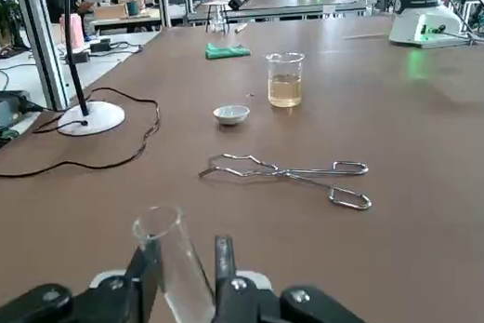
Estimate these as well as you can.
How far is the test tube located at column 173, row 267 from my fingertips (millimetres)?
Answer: 22 millimetres
